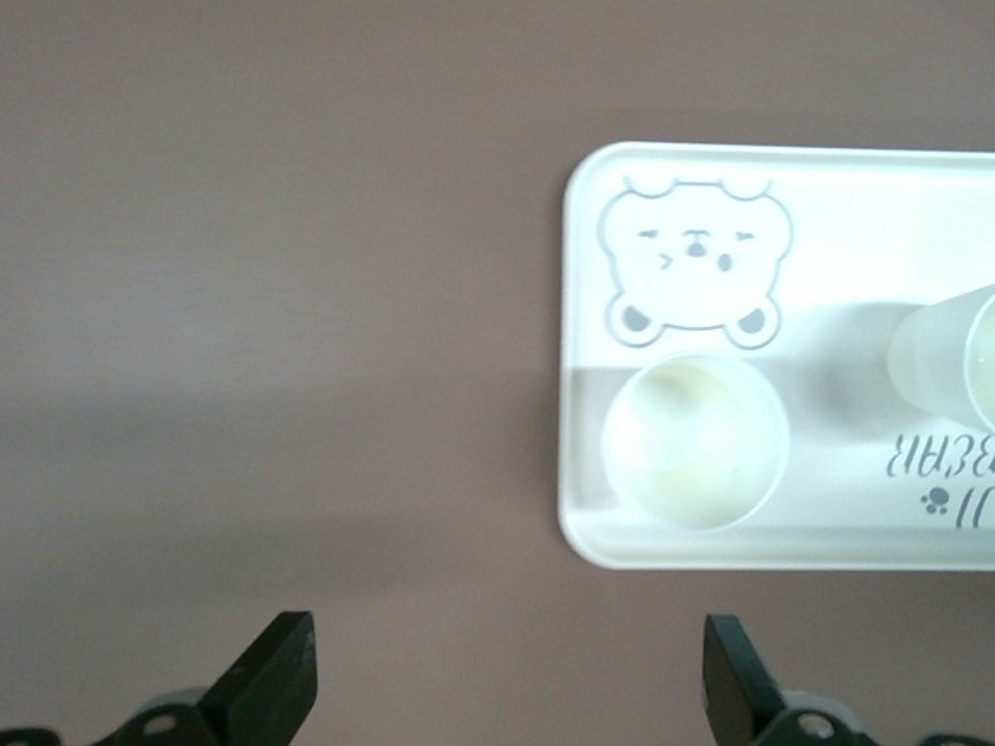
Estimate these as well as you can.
The distance separating the cream bear tray seen at column 777, row 258 from the fingertips is 0.267 meters.
The straight-line distance between the gripper tips and the cup seen at column 694, row 431 is 0.215 meters.
